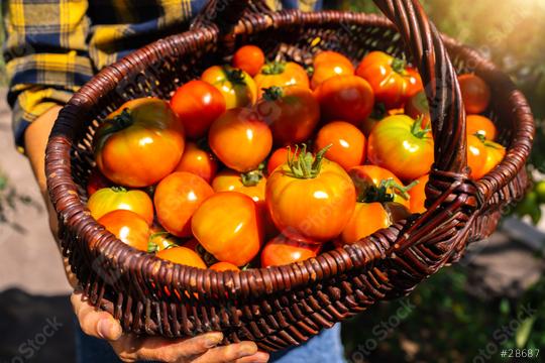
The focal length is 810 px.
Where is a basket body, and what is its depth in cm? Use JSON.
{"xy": [293, 285], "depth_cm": 63.9}
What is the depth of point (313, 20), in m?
0.913
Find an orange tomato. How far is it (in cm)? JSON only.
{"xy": [139, 143], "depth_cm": 76.9}
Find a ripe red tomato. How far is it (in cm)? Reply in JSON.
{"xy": [310, 198], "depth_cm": 70.2}
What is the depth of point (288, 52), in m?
0.944
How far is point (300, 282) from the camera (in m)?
0.639
